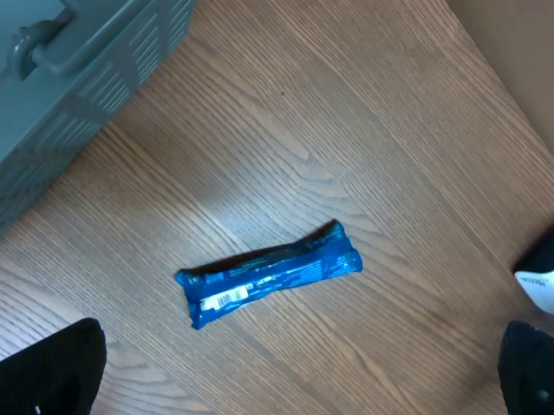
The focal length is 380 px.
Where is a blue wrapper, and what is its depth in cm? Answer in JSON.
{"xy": [320, 258], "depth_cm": 40.1}
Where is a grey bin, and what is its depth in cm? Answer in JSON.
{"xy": [22, 104], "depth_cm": 16.1}
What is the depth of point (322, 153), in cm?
42.6
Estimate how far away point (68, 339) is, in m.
0.08
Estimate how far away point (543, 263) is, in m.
0.48
